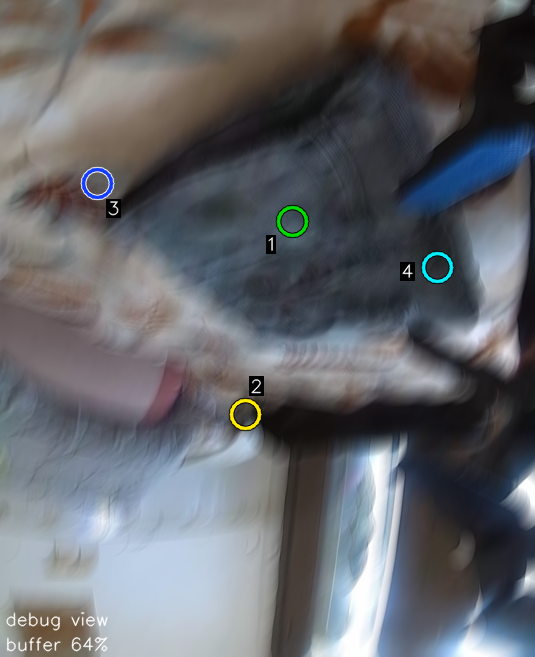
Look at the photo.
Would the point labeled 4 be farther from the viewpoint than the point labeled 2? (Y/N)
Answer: N.
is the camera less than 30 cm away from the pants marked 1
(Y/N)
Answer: Y.
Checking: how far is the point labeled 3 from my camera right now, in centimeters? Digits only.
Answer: 20.2
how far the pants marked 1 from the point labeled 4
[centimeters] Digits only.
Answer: 9.4
